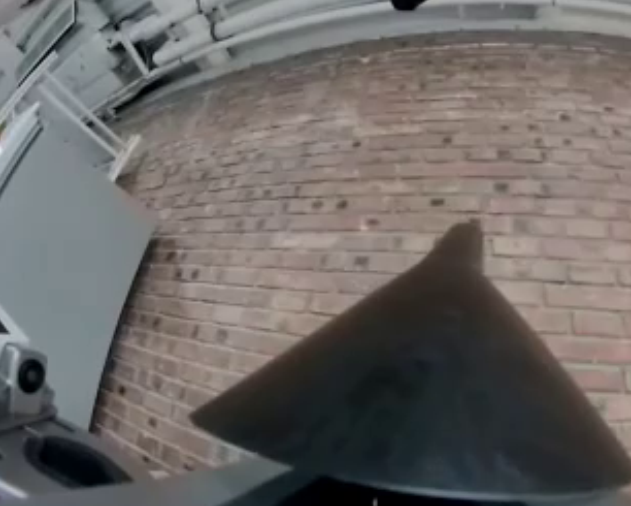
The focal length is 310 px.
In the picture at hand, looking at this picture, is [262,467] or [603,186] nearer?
[262,467]

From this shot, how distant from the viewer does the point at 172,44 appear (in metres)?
1.622

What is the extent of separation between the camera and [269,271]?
0.886m

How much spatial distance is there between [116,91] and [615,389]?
292.5cm

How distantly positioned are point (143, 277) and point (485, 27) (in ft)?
5.728

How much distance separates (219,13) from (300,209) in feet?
4.159

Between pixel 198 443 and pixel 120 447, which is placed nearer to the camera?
pixel 198 443

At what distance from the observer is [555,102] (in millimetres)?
773

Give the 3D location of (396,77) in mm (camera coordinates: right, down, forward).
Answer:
(291, -684, 1100)

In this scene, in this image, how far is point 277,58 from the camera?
1.567 meters

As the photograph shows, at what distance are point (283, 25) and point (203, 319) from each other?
1303 millimetres

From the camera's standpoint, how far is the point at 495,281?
0.616m

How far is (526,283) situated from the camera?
0.583m

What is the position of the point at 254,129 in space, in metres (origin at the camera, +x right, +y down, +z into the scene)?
(-0.260, -0.509, 1.274)

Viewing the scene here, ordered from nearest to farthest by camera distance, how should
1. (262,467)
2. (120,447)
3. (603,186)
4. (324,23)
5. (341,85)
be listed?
(262,467)
(603,186)
(120,447)
(341,85)
(324,23)

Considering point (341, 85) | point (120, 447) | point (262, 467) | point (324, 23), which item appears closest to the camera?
point (262, 467)

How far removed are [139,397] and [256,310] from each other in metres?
0.494

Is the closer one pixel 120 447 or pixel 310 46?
pixel 120 447

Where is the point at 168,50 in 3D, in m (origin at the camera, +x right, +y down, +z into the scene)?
(-0.877, -1.144, 1.613)

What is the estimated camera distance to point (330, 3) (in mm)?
1165

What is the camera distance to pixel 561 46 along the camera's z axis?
88.8 cm

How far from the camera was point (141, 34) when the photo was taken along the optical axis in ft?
5.192

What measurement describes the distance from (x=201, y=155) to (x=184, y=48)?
0.755 m
